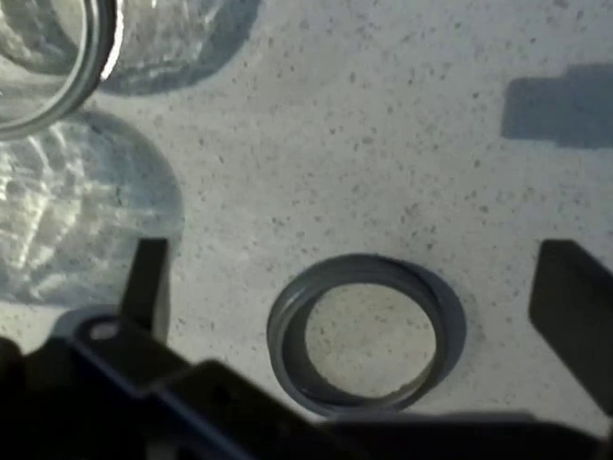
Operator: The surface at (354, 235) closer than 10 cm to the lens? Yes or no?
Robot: No.
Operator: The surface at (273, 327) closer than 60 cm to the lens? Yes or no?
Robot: Yes.
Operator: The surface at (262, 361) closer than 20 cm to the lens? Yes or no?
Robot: No.
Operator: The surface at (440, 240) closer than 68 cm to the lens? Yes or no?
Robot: Yes.
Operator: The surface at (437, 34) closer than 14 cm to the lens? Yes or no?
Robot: No.
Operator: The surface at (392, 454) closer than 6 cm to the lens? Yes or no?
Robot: No.
